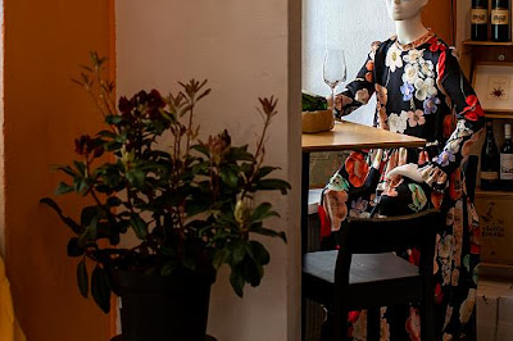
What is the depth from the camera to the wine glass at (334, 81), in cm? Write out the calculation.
Opposite edges: (336, 48), (336, 116)
Physical size across the line of sight: about 24.9 cm
Apparent size = 116 - 48 = 68 px
Focal length: about 1190 px
Depth = focal length * physical size / apparent size = 1190 * 24.9 / 68 = 435.8 cm
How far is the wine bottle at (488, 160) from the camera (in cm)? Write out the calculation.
Opposite edges: (490, 123), (489, 189)
Physical size across the line of sight: about 31.3 cm
Apparent size = sqrt((490 - 489)^2 + (189 - 123)^2) = 66 px
Depth = focal length * physical size / apparent size = 1190 * 31.3 / 66 = 564.3 cm
